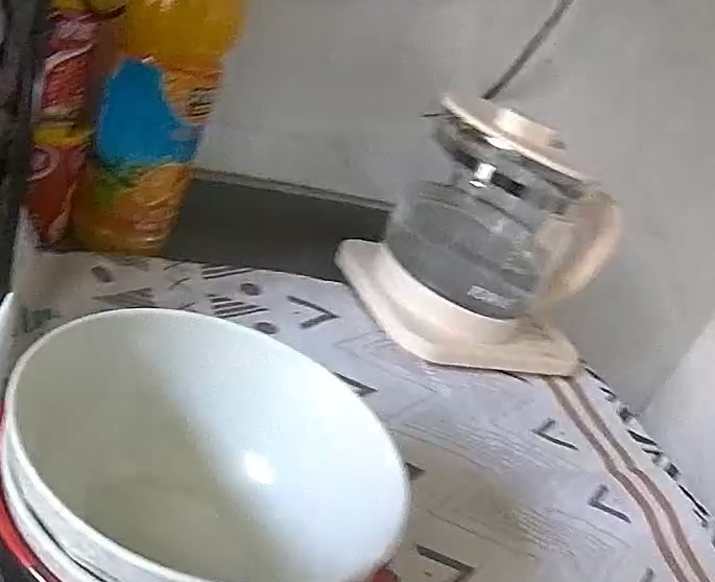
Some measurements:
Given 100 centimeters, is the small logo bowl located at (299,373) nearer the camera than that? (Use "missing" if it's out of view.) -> missing
When you look at this photo, can you tell me which of the two, the spot at (615,341) or the spot at (98,478), is positioned farther away from the camera that took it? -> spot at (615,341)
If I'm looking through this camera, how far away is the white bowl located at (201,448) (centimeters)? Roughly is fine. Leave out the unit. (Use "missing" if it's out of view.) -> 35
Distance from camera: which is greater, the spot at (457,333) or the spot at (352,173)? -> spot at (352,173)
